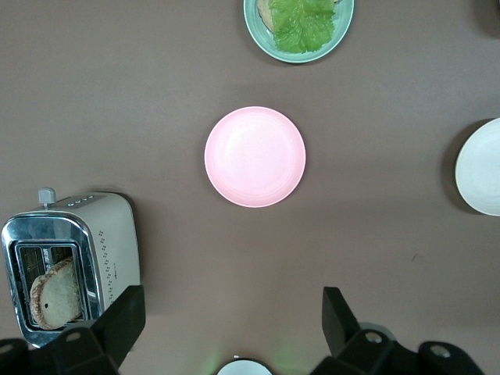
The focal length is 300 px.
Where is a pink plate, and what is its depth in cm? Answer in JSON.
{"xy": [254, 150], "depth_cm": 61.6}
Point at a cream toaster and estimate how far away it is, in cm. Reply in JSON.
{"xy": [87, 226], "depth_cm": 49.0}
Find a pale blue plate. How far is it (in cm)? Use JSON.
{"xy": [262, 37], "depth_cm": 56.5}
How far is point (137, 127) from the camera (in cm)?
61.8
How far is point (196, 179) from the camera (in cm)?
63.7
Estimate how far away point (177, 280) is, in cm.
68.3
